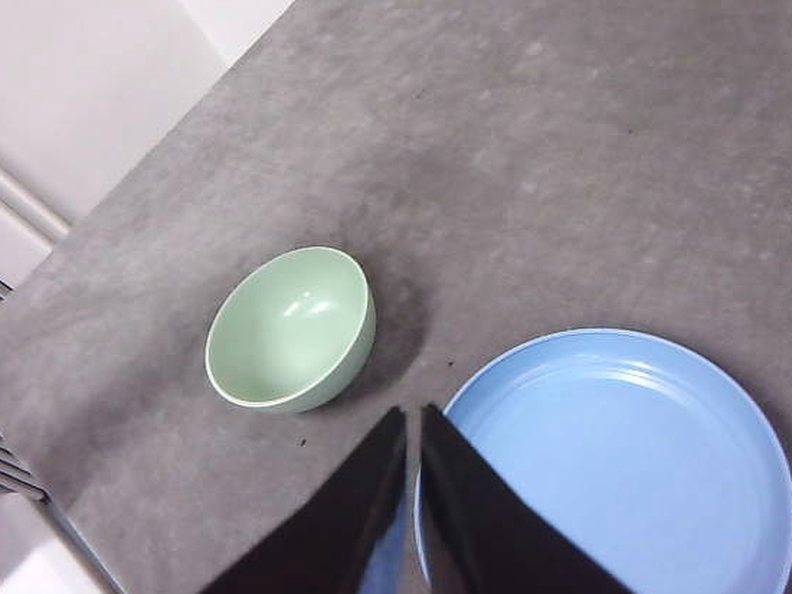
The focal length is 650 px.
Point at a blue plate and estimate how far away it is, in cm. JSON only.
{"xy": [631, 443], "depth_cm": 38.4}
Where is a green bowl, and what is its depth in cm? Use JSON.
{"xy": [291, 335], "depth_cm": 54.8}
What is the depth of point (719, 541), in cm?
33.9
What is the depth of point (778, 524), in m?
0.319
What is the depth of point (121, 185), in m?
0.816
